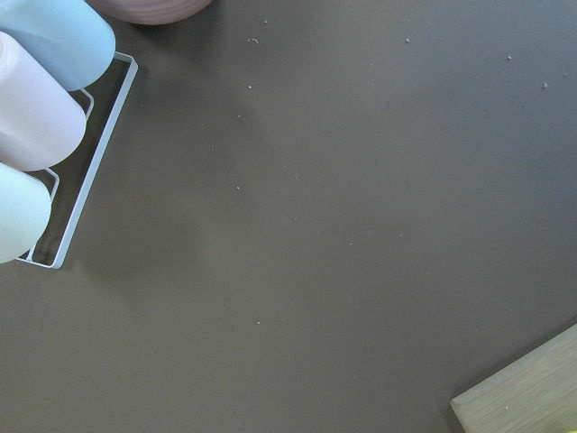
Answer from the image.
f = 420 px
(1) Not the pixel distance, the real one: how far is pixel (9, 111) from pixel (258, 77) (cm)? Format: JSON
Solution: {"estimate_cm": 23.8}
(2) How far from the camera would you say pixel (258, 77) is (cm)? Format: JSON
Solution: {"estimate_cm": 44.5}
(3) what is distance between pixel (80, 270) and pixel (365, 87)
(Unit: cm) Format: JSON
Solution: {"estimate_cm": 34.1}
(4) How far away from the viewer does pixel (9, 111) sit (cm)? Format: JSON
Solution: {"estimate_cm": 28.4}
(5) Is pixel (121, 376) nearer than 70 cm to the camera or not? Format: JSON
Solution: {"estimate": true}
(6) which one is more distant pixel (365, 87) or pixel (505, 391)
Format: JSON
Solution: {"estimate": "pixel (365, 87)"}
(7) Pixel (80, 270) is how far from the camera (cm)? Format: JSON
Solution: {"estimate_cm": 40.1}
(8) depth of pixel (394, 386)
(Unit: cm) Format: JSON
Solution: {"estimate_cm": 38.5}
